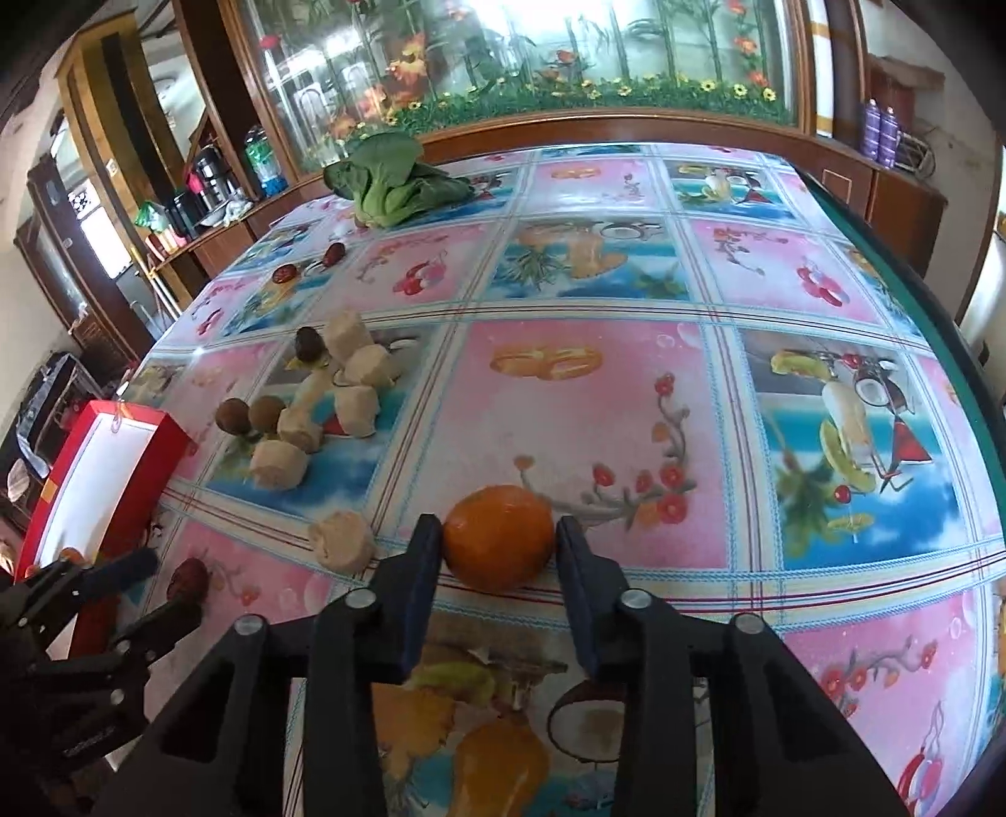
Q1. Sorting the pale peeled chunk @ (342, 541) and the orange @ (500, 538) by pixel x in ascending order, which comes first, the orange @ (500, 538) or the pale peeled chunk @ (342, 541)?
A1. the pale peeled chunk

Q2. In a mirrored copy of this image, which would be further right, the orange @ (500, 538) or the pale peeled chunk @ (342, 541)?
A2. the pale peeled chunk

Q3. A scan reads the image's pixels row by row starting from the bottom. Which does it reach first, the pale peeled chunk @ (342, 541) or the leafy green vegetable @ (390, 180)?
A3. the pale peeled chunk

Q4. If the pale peeled chunk @ (342, 541) is ranked as less distant from the camera than the leafy green vegetable @ (390, 180), is that ranking wrong or correct?
A4. correct

Q5. Suppose the pale peeled chunk @ (342, 541) and the leafy green vegetable @ (390, 180) were shifted, keeping their distances from the camera, so it looked straight through both. Which would be at the back, the pale peeled chunk @ (342, 541) or the leafy green vegetable @ (390, 180)?
A5. the leafy green vegetable

